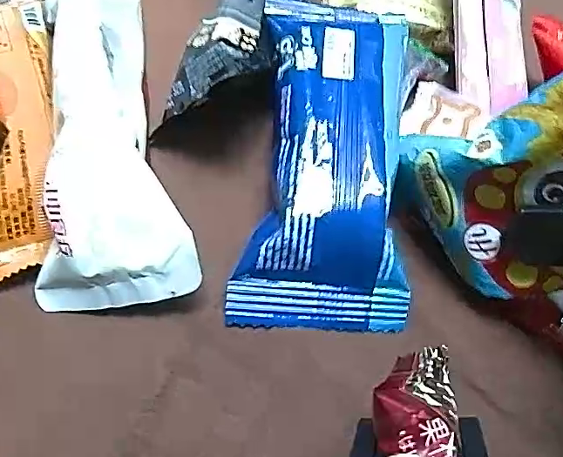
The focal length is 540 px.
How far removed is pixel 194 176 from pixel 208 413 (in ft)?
0.332

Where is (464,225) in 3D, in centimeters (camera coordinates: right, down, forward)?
(7.4, -0.2, 20.9)

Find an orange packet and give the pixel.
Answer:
[8,135]

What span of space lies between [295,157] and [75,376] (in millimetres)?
115

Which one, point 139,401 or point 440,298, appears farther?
point 440,298

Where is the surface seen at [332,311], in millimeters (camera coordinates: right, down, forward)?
(20, 32, 205)

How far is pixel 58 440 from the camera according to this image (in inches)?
6.42

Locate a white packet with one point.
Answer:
[99, 152]

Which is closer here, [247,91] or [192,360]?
[192,360]

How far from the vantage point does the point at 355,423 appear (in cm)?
18.5

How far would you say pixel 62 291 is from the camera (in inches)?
7.38

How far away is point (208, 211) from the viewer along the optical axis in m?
0.223

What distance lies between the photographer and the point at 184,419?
17.5 centimetres

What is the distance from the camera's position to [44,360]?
6.98 inches

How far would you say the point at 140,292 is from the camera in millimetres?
188

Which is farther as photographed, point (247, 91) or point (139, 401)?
point (247, 91)

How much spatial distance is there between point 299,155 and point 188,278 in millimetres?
63

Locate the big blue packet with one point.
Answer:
(330, 178)

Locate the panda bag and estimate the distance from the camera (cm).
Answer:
[522, 178], 18.8 cm

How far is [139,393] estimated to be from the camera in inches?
6.98

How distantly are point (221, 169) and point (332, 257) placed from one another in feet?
0.219
